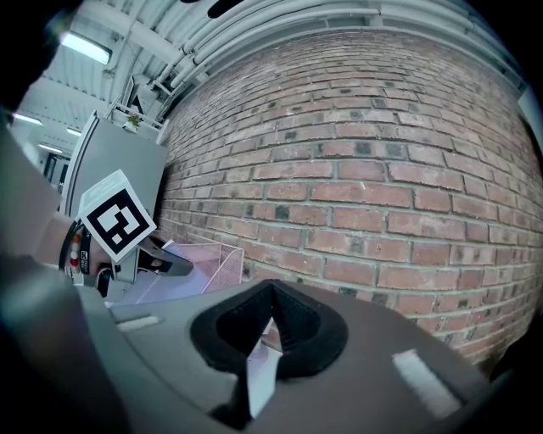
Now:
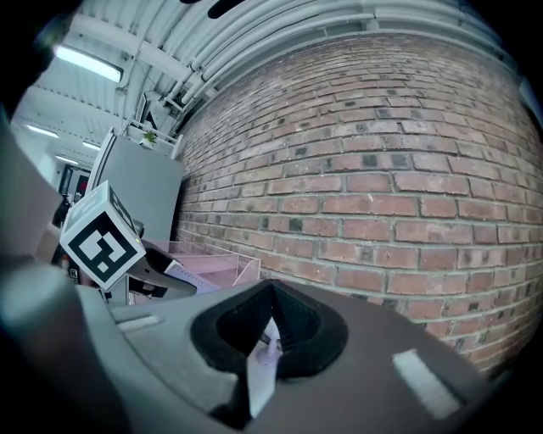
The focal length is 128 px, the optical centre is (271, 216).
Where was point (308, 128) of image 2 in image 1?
[300, 112]
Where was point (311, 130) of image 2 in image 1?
[303, 115]
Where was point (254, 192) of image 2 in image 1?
[239, 178]
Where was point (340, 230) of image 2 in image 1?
[329, 219]
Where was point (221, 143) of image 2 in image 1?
[207, 127]
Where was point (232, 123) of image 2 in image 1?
[220, 106]
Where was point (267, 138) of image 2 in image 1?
[256, 121]
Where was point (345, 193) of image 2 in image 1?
[336, 180]
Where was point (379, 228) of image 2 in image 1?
[371, 218]
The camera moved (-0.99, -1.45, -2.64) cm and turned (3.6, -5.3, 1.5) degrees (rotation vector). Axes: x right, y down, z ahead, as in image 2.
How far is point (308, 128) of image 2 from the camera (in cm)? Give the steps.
Same point in image 1: (300, 112)
Lens distortion: too large to triangulate
Depth by eye ≈ 38.1 cm
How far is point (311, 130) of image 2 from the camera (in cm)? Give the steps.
Same point in image 1: (303, 115)
Lens distortion: too large to triangulate
Depth by eye ≈ 37.3 cm
